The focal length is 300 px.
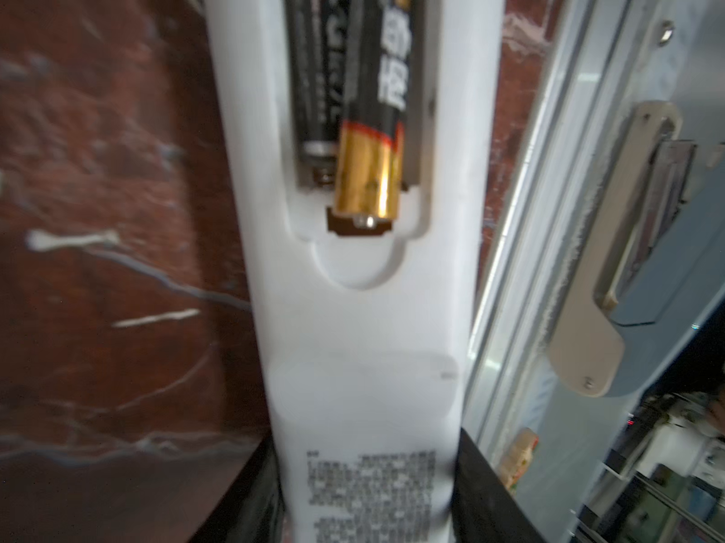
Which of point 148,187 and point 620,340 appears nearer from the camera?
point 148,187

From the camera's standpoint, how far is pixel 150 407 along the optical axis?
3.03 inches

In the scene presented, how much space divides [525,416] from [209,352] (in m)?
0.223

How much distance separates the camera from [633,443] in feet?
1.744

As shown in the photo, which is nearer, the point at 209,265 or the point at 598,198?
the point at 209,265

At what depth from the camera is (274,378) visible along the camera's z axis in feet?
0.220

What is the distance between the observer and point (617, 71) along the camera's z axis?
0.142 metres

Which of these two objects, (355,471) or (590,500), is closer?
(355,471)

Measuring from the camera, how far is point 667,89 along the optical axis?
6.81 inches

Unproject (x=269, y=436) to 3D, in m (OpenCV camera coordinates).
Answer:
(-0.026, 0.044, 0.088)

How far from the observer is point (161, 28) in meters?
0.056

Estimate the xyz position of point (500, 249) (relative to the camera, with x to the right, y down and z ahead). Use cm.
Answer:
(6.4, -0.9, 13.9)

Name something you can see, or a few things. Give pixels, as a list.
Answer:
- white remote control (360, 329)

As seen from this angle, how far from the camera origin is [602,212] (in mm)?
167

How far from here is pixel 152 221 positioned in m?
0.065

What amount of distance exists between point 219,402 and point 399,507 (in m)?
0.055

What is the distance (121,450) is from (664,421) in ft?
3.026

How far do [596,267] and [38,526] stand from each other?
23.6 centimetres
